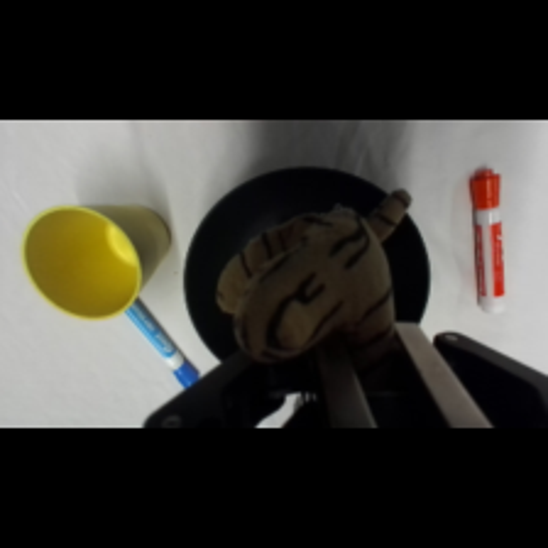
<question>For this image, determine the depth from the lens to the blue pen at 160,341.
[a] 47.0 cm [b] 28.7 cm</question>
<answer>b</answer>
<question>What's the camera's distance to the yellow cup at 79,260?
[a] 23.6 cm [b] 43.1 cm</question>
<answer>a</answer>
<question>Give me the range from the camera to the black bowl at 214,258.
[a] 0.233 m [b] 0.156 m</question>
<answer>a</answer>
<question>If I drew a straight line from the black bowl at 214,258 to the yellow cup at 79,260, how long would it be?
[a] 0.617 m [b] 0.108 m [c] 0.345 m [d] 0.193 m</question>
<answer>b</answer>
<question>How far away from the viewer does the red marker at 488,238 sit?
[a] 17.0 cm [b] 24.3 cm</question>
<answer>b</answer>
